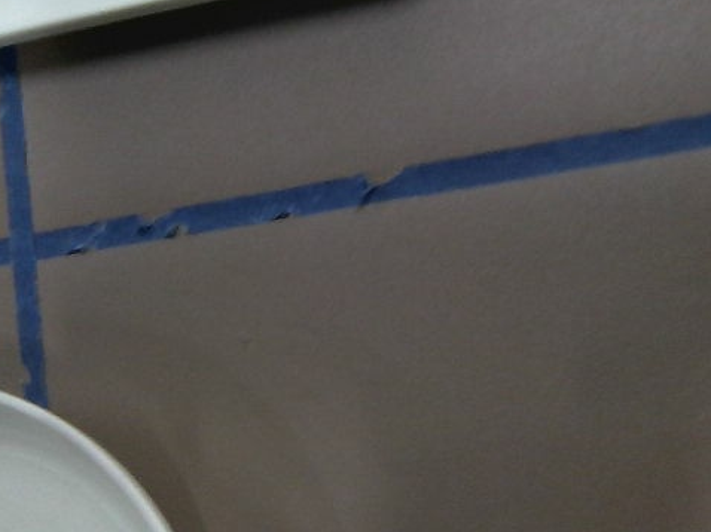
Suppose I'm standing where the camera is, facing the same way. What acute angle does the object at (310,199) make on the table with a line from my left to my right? 8°.
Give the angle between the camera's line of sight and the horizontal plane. 78°.
